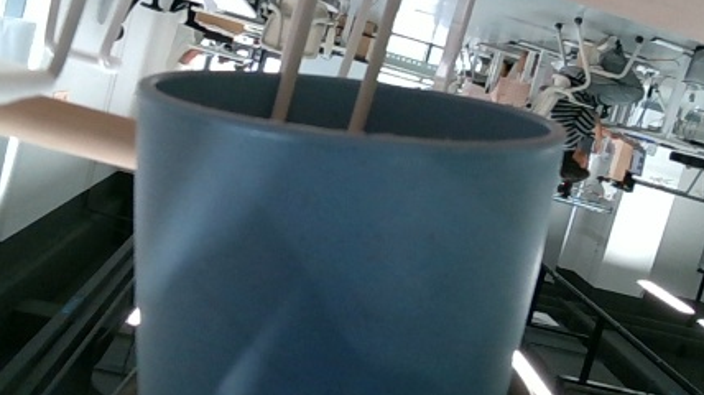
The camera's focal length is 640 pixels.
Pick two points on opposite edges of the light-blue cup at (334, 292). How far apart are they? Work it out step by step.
Physical size ≈ 6.9 cm
Edge pixels: (137, 292), (530, 292)
Apparent size = 530 − 137 = 393 px
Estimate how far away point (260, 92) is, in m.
0.142
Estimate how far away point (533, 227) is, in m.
0.107
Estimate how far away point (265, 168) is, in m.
0.092
